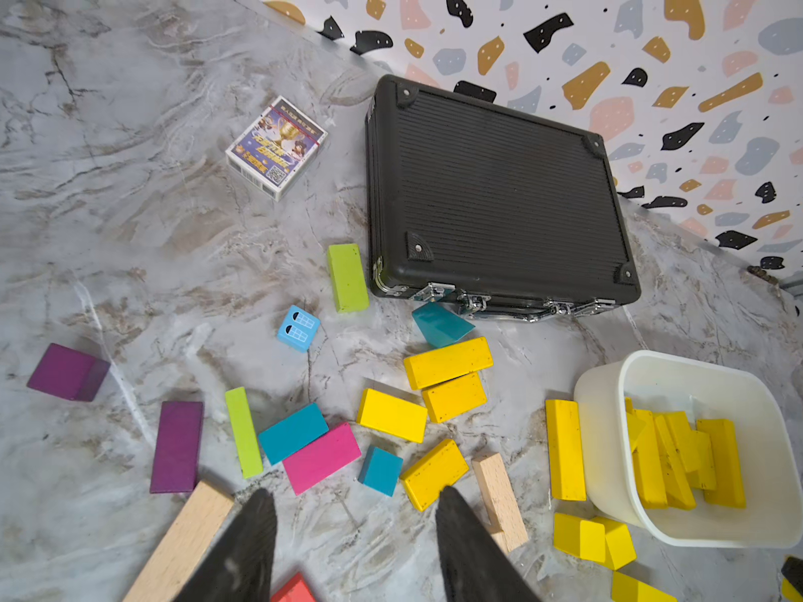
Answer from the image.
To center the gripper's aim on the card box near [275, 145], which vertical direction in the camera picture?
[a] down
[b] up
[b] up
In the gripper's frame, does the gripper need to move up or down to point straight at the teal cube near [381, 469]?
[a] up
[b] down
[b] down
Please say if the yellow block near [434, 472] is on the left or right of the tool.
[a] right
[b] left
[a] right
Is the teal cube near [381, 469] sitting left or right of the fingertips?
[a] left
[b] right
[b] right
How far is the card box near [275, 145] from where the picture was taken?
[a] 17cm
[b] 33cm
[b] 33cm
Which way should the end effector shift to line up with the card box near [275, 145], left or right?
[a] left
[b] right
[a] left
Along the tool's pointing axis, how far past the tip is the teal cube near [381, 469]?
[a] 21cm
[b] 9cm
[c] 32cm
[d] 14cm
[d] 14cm
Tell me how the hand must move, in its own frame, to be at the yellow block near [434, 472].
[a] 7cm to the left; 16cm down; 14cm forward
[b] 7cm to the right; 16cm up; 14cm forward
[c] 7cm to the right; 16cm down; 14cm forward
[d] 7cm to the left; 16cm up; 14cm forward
[c] 7cm to the right; 16cm down; 14cm forward
